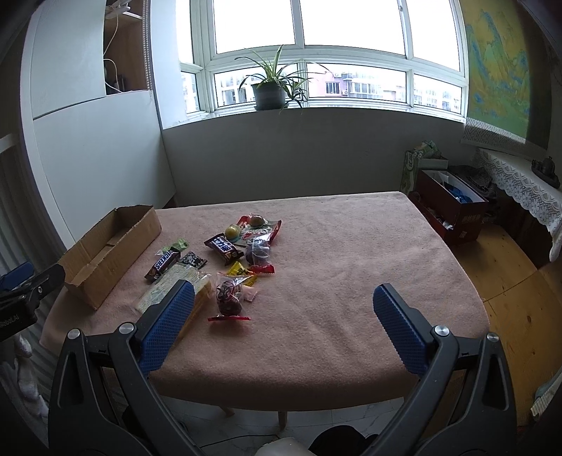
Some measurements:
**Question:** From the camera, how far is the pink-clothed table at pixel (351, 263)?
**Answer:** 32.3 centimeters

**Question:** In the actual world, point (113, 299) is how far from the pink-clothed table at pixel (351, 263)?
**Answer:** 41.4 centimeters

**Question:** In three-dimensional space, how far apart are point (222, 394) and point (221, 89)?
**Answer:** 174.4 centimeters

